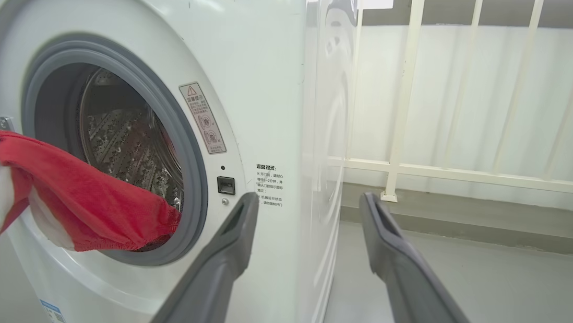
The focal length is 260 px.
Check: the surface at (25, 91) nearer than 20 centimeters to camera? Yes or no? No.
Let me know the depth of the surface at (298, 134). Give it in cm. Roughly 24.0 centimeters.
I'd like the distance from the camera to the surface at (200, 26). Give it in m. Roughly 0.238 meters.
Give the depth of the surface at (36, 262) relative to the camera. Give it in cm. Roughly 48.4 centimeters.
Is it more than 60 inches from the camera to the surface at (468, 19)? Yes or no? No.
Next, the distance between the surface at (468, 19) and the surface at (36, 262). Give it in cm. Roughly 136.4 centimeters.
